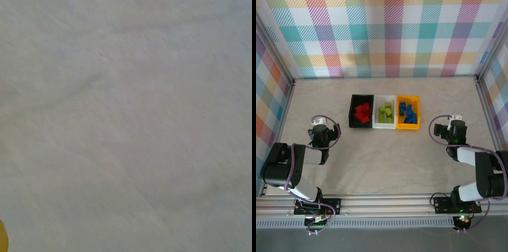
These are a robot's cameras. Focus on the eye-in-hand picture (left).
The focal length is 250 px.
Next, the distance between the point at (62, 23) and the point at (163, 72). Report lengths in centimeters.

11.8

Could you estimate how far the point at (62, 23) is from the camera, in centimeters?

25.5

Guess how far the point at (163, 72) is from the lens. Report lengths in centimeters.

21.5

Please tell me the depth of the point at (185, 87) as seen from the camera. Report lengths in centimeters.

20.5

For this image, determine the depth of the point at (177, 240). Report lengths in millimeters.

140

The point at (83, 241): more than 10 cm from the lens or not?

Yes

